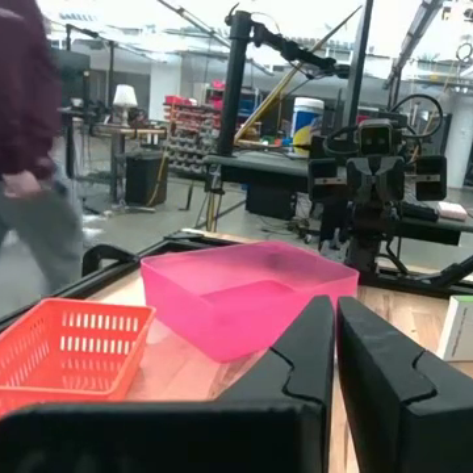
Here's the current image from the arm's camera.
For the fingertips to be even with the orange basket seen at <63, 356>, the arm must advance 10.6in.
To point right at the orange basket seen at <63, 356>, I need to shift 9.9in left and 8.2in down.
